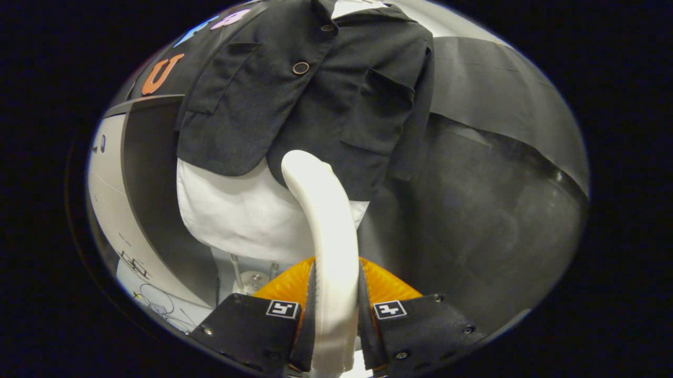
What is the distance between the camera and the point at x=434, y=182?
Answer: It's roughly 471 millimeters from the lens.
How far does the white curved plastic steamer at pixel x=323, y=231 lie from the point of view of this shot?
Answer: Depth: 112 millimeters.
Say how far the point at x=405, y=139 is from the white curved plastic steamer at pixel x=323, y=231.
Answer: Close to 223 millimeters.
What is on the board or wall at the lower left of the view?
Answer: It is a pale surface with dark marker-like scribbles on it.
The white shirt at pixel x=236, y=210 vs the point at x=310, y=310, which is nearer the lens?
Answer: The nearer one is the point at x=310, y=310.
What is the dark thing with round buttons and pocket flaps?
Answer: It is a dark buttoned jacket, like a blazer.
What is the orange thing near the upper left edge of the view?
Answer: An orange letter U
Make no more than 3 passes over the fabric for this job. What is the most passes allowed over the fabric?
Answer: 3 passes
